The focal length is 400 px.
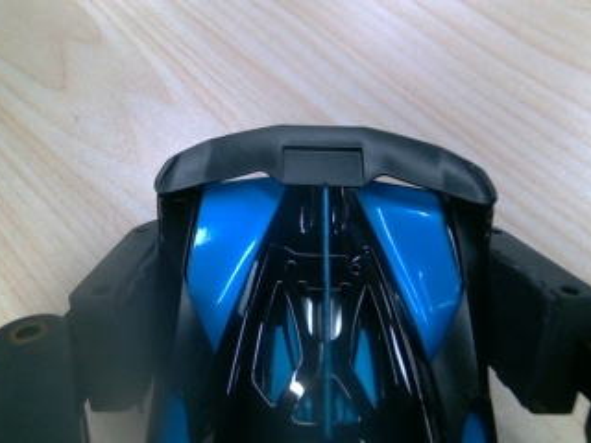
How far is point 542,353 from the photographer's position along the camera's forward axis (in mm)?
66

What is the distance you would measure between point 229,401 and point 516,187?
10.3 centimetres

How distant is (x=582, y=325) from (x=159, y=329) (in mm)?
69

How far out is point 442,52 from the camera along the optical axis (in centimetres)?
14.3

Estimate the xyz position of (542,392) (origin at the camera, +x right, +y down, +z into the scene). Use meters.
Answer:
(0.041, 0.028, 0.068)

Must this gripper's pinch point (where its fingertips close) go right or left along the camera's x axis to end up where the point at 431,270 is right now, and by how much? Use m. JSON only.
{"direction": "right", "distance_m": 0.019}

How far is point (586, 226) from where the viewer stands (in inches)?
4.58

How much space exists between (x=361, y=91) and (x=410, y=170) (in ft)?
0.238

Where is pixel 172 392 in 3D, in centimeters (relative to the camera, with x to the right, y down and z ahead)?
(-1.9, 2.7, 6.2)

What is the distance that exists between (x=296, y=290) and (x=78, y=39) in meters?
0.134

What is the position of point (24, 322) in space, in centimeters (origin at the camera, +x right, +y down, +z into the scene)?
(-4.2, 1.5, 5.9)

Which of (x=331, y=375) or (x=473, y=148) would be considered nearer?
(x=331, y=375)

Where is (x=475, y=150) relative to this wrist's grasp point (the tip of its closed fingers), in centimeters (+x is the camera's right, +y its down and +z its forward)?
(5.2, -2.8, 1.3)

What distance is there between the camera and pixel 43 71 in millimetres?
134

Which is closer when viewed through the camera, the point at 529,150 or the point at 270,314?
the point at 270,314

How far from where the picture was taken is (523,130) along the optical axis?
0.130m

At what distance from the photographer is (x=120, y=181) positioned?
0.384ft

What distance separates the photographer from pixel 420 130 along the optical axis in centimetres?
12.8

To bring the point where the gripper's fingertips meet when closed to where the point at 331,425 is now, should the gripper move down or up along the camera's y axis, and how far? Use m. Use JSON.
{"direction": "down", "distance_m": 0.024}

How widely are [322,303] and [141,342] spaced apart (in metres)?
0.032

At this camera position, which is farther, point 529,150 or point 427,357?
point 529,150

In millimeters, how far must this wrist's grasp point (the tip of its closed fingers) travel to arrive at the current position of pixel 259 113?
47

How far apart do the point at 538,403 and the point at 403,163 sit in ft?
0.152

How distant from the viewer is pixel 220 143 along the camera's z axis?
0.072 m

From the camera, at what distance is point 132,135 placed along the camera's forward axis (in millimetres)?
124
